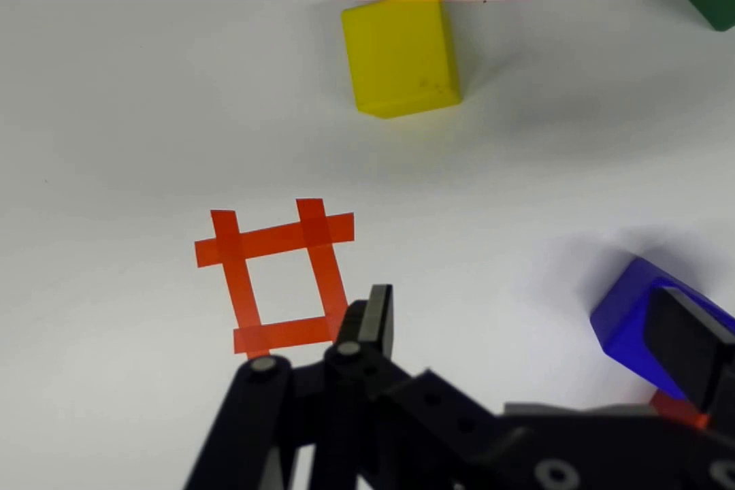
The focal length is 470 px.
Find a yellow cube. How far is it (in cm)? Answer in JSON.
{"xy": [396, 29], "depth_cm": 22.7}
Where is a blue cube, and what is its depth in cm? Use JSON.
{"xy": [620, 310], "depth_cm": 24.8}
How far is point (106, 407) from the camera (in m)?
0.37
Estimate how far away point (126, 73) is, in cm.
31.2
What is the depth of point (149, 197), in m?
0.33
